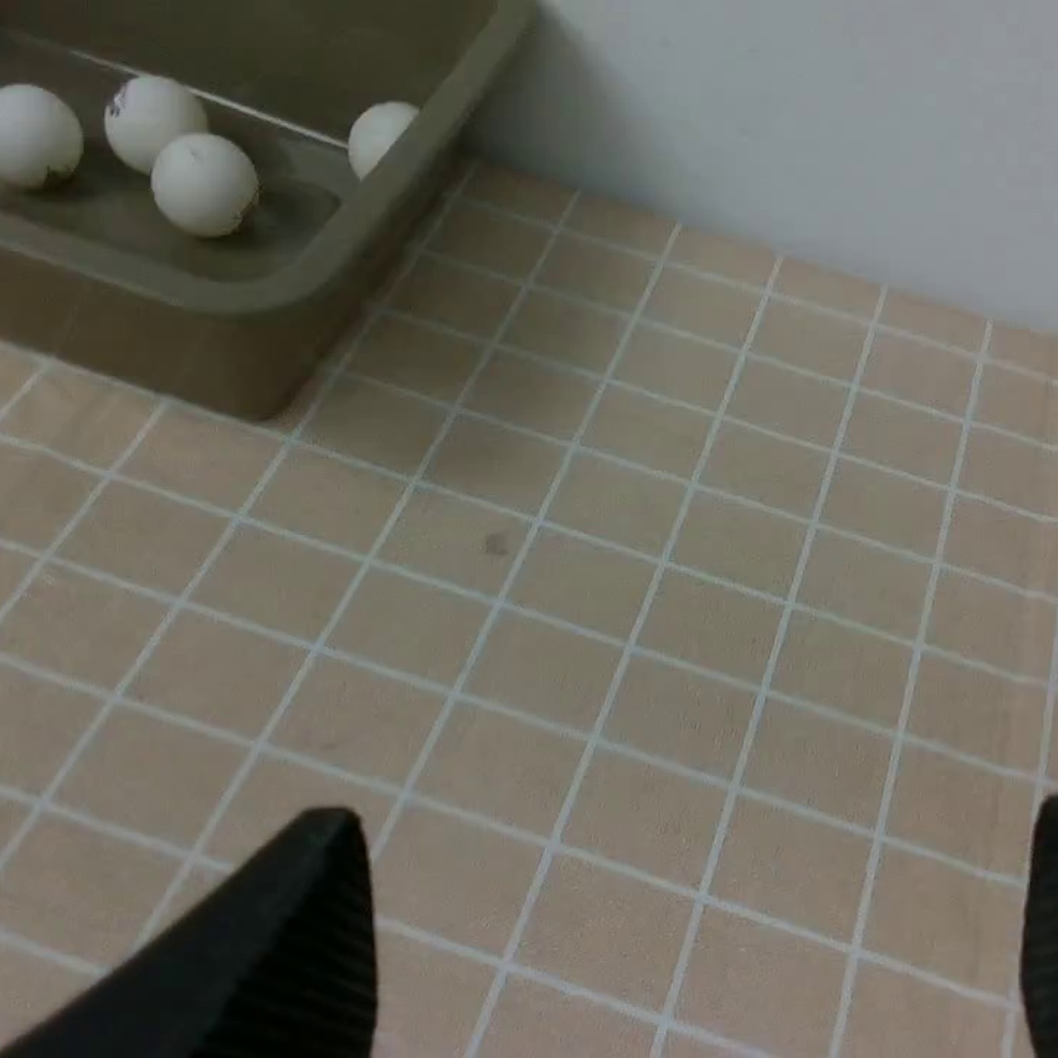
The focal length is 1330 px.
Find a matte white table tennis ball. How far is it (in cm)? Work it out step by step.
Position in the image: (156, 112)
Endpoints: (112, 148), (186, 90)
Span in pixels = sqrt((186 - 112)**2 + (148 - 90)**2) = 94 px
Actual span ~ 3.8 cm
Depth = focal length * actual span / span in pixels = 1330 * 3.8 / 94 = 53.8 cm
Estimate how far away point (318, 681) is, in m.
0.43
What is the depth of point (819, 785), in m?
0.43
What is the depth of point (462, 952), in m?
0.38
